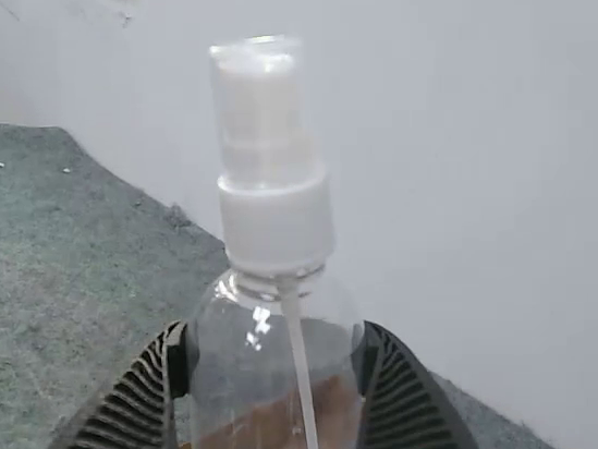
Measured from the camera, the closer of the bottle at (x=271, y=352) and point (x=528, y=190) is the bottle at (x=271, y=352).
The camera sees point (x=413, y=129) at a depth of 0.477m.
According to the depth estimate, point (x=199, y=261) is 0.591m from the camera.
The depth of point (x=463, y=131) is 0.451m.
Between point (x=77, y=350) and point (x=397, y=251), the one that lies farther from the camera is point (x=397, y=251).
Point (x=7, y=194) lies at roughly 0.587m from the camera.
